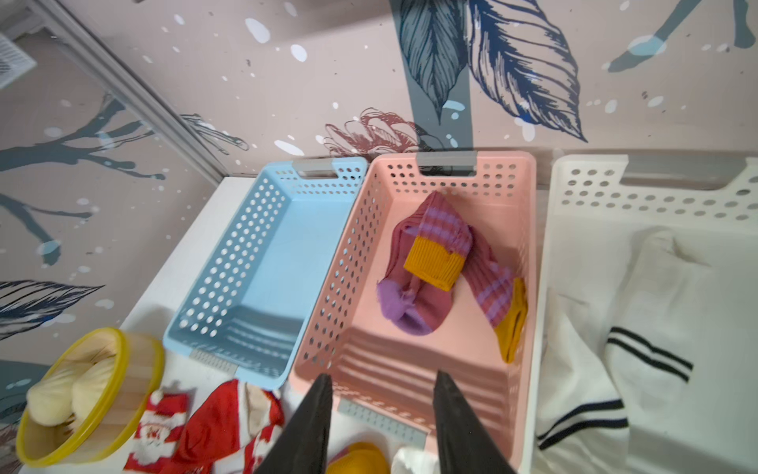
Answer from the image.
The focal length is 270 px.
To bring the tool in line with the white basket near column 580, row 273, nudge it right.
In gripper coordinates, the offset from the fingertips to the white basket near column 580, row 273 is 22.4 centimetres to the right, 8.4 centimetres down and 19.0 centimetres forward.
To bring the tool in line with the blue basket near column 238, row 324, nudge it left.
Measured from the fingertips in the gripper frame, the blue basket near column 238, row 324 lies 22.5 centimetres to the left, 21.7 centimetres down and 24.9 centimetres forward.
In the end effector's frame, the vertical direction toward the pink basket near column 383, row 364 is down.
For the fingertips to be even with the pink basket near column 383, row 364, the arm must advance 15.8 centimetres.
